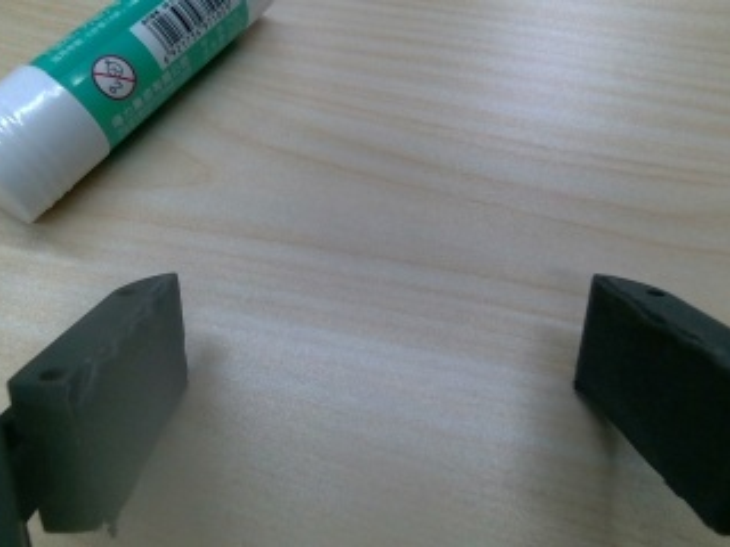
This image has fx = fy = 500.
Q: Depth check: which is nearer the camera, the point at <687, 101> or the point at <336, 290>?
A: the point at <336, 290>
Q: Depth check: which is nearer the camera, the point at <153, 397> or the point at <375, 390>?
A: the point at <153, 397>
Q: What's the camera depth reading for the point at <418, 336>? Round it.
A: 0.11 m
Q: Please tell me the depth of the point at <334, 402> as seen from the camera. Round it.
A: 0.10 m
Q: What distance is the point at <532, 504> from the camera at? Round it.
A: 0.09 m
